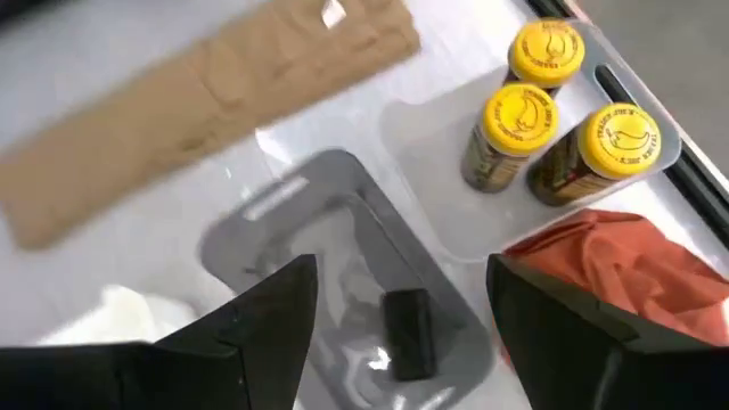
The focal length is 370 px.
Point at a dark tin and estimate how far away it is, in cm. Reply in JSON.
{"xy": [407, 330], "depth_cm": 24.6}
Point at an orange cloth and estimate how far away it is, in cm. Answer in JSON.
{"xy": [616, 262], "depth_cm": 28.6}
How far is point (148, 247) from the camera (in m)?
0.358
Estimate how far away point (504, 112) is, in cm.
24.6
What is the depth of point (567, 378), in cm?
6.9
